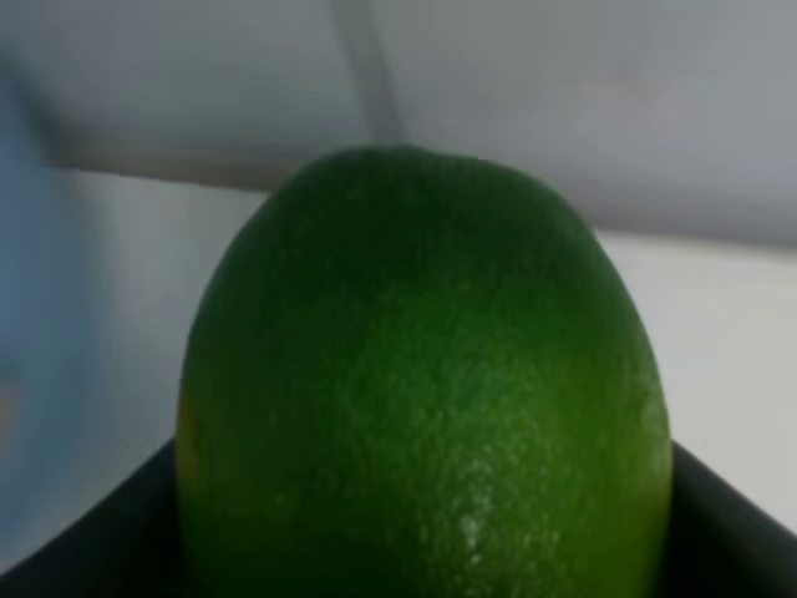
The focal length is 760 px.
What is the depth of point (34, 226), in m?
0.240
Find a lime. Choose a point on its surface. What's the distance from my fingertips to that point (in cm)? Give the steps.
Where the fingertips would meet: at (416, 488), depth ≈ 12.0 cm
Lime: at (424, 388), depth ≈ 7.4 cm
Ahead = object depth − fingertip depth = 7.4 − 12.0 = -4.6 cm
Right of the fingertips ≈ 0.0 cm
Down from the fingertips ≈ -2.1 cm
Total distance = √(ahead² + right² + down²) = √((-4.6)² + 0.0² + (-2.1)²) = 5.1 cm
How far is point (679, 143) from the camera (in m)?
0.225
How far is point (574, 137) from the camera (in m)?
0.225
